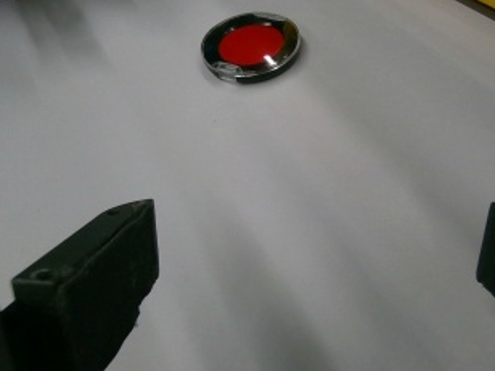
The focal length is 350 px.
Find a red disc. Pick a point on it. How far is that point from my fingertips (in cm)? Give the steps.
Where the fingertips would meet: at (309, 213), depth: about 11.2 cm
Red disc: at (253, 42), depth: about 21.4 cm
Forward = object depth - fingertip depth = 21.4 - 11.2 = 10.2 cm
Right of the fingertips: about -2.6 cm
Down from the fingertips: about -9.7 cm
Straight-line distance = sqrt(forward^2 + right^2 + down^2) = sqrt(10.2^2 + (-2.6)^2 + (-9.7)^2) = 14.3 cm
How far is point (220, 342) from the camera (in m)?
0.130
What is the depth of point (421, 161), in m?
0.164
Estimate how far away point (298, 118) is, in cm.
18.6
